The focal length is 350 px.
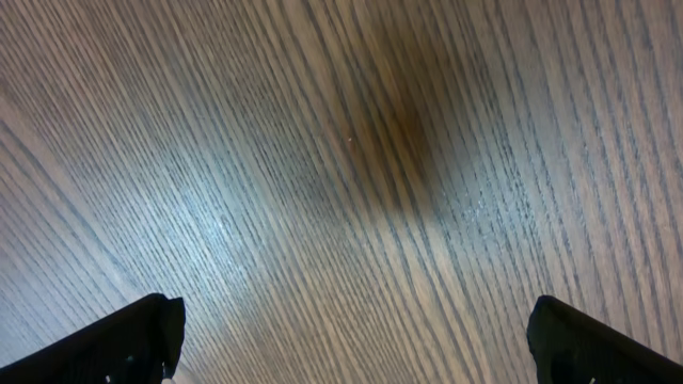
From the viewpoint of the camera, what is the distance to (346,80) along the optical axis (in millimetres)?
148

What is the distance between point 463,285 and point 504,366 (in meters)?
0.055

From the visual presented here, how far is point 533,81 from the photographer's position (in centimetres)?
14.1

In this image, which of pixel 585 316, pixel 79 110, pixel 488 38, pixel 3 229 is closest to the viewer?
pixel 585 316

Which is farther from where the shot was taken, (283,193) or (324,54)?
(283,193)

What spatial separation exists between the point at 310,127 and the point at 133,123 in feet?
0.277

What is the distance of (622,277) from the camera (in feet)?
0.534

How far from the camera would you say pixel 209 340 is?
0.197 metres

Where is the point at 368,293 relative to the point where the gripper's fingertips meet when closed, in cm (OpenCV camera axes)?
(1.4, 1.8, 8.3)

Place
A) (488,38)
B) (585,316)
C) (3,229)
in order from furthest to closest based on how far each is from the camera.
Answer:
(3,229)
(488,38)
(585,316)

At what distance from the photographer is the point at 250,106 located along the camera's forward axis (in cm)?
15.5

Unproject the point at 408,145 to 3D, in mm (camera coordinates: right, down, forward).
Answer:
(29, -21, 153)

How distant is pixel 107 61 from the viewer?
0.155 meters

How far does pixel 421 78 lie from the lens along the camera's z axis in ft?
0.475

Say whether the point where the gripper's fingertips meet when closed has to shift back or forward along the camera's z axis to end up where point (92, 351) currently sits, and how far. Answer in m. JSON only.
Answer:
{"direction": "back", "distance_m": 0.031}

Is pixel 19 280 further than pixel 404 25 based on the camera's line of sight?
Yes

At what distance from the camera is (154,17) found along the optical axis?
147 mm

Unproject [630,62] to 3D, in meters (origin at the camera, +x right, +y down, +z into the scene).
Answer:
(0.114, -0.052, 0.136)

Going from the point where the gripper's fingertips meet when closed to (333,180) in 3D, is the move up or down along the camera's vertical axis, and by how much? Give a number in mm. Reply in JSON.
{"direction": "up", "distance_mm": 39}

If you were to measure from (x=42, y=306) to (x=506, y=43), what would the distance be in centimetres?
28.1

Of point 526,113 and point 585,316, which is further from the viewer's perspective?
point 526,113

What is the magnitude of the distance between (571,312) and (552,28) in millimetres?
111

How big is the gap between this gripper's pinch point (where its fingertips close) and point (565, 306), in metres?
0.056

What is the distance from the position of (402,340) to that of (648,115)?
0.497ft

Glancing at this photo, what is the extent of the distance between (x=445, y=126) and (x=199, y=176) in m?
0.117

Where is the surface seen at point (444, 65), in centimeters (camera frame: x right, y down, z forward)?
(4.2, -5.3, 14.2)

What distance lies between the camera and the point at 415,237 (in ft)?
0.545
